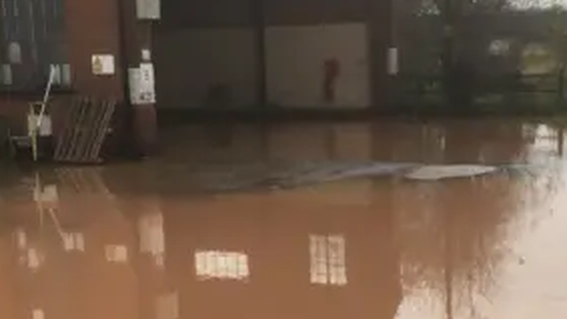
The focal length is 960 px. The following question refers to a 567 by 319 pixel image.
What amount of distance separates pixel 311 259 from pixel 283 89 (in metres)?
15.9

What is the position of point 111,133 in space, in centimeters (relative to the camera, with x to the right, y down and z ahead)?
(-291, -44, 1639)

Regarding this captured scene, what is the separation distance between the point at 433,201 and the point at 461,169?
2700 mm

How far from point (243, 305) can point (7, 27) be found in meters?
11.1

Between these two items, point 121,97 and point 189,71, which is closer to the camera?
point 121,97

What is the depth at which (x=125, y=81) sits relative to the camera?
1639cm

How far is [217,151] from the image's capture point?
17840 mm

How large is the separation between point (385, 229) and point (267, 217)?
1.57 metres

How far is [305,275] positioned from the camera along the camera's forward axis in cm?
867

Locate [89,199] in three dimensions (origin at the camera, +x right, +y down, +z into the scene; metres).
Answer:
(-2.59, 0.54, 12.95)

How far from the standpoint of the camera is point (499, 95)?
23594 mm

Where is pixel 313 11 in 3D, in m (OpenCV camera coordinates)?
(0.77, -3.77, 24.33)

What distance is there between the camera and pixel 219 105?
25461mm

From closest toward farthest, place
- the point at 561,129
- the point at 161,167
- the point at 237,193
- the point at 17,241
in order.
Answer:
the point at 17,241
the point at 237,193
the point at 161,167
the point at 561,129

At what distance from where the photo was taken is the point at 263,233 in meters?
10.4

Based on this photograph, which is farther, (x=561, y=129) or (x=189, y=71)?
(x=189, y=71)

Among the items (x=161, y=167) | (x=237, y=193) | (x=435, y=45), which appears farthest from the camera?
(x=435, y=45)

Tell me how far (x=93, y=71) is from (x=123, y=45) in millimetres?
708

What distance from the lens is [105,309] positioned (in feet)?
26.0

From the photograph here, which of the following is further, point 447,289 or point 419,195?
point 419,195

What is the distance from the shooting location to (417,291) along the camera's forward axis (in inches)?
318

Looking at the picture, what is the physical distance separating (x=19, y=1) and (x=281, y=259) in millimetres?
9878

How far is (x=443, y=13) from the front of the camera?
24.3 metres
